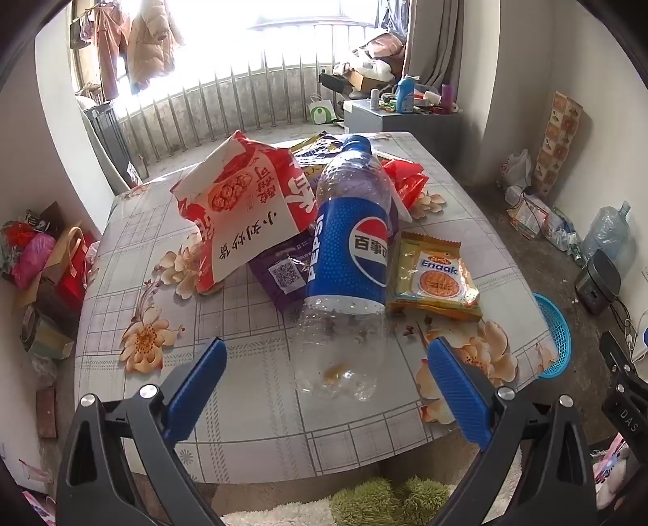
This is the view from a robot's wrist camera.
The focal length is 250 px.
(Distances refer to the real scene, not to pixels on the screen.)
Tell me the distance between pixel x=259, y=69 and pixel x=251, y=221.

Best guess: 220.2 centimetres.

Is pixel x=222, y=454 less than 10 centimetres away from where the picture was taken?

nope

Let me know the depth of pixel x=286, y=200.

Around 25.5 centimetres.

